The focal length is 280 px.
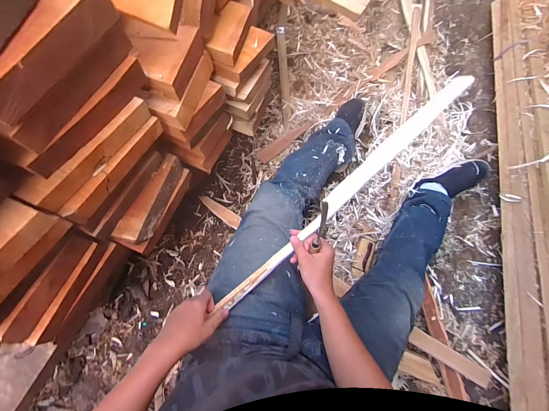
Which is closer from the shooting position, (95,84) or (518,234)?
(95,84)

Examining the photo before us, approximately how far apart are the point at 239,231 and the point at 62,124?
1.234ft

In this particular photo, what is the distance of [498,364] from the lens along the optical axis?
769mm

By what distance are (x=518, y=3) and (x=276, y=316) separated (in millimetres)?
1363

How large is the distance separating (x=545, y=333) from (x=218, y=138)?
0.915 metres

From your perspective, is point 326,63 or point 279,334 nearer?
point 279,334

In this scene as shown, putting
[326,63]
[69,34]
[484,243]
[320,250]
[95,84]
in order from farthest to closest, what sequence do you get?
[326,63], [484,243], [320,250], [95,84], [69,34]

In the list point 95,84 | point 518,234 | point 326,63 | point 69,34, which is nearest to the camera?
point 69,34

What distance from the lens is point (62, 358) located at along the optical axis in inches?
26.40

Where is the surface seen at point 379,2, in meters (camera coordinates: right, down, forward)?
(0.477, -0.927, 1.267)

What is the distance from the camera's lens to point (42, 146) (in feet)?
1.117

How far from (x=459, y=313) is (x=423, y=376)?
21.2cm

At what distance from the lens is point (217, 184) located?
876 mm

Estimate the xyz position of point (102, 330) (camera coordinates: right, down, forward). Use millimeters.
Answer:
(-436, 318, 707)

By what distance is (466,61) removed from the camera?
1.141 metres

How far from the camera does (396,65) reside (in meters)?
1.134

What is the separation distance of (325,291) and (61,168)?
45.0 centimetres

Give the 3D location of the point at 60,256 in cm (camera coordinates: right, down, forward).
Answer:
(-35.4, 8.5, 46.0)

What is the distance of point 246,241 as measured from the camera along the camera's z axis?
2.004 ft

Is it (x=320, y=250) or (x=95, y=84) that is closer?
(x=95, y=84)

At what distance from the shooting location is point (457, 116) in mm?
1067

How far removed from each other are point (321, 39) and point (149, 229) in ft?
3.288

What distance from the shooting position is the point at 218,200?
867 mm
